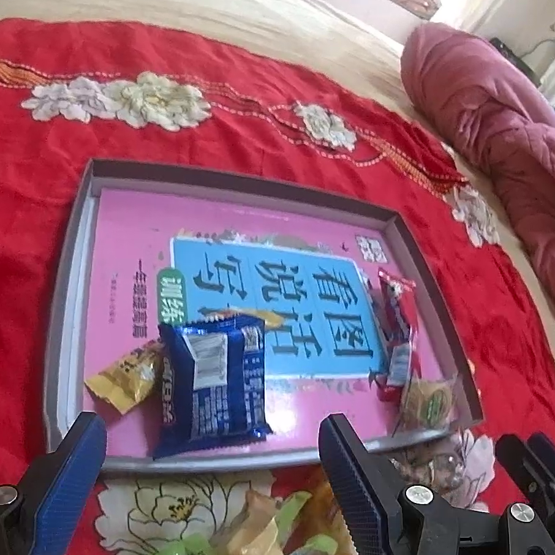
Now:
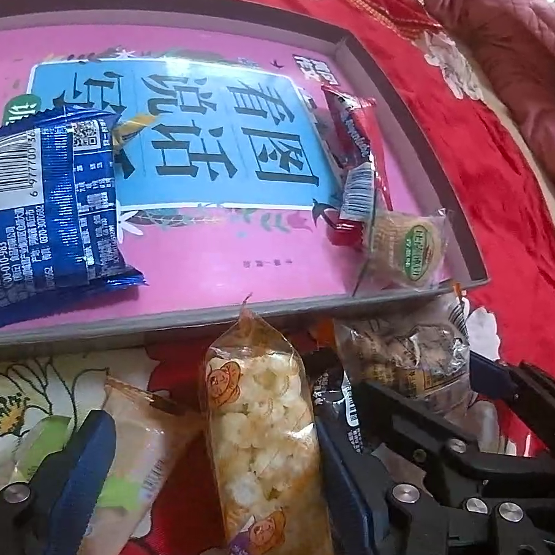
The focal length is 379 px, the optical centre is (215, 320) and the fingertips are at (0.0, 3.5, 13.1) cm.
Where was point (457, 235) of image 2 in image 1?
[465, 387]
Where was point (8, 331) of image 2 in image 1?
[189, 457]
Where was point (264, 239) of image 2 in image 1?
[338, 400]
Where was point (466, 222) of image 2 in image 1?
[472, 376]
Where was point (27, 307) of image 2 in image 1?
[205, 444]
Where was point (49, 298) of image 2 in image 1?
[220, 440]
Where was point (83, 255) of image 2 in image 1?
[245, 416]
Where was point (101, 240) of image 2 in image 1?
[256, 408]
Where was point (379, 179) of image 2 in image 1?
[414, 350]
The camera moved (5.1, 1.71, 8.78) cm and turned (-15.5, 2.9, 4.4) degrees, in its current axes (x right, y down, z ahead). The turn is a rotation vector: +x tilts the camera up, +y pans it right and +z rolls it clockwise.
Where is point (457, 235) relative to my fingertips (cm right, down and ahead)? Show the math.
Match in image 1: (465, 387)
Lens distortion: too large to triangulate
Depth by eye ≈ 18.5 cm
Right of the camera ≈ 14.1 cm
Down from the camera ≈ -4.9 cm
From the fingertips = (right, down, depth) - fingertips = (14.1, -4.9, 18.5) - (0.0, 3.5, 13.1) = (14.1, -8.4, 5.4) cm
Between the fingers? no
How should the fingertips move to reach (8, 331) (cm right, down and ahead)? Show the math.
Match in image 1: (189, 457)
Lens distortion: too large to triangulate
Depth by eye ≈ 11.6 cm
Right of the camera ≈ -7.1 cm
Down from the camera ≈ 0.4 cm
From the fingertips = (right, down, depth) - fingertips = (-7.1, 0.4, 11.6) - (0.0, 3.5, 13.1) = (-7.1, -3.1, -1.5) cm
Between the fingers? no
